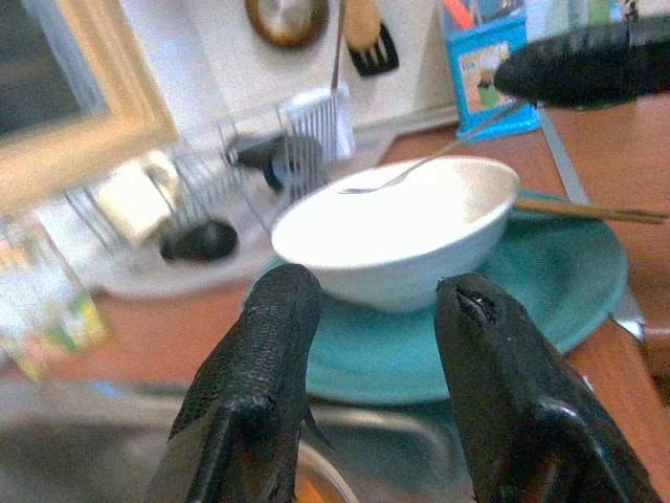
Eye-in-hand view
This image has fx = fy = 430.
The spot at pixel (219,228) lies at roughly 15.4 inches from the camera.
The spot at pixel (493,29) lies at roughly 20.9 inches from the camera.
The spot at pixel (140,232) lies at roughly 19.0 inches from the camera.
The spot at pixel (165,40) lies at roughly 27.6 inches from the camera.
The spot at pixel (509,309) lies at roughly 3.0 inches from the camera.
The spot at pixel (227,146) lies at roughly 24.0 inches from the camera.
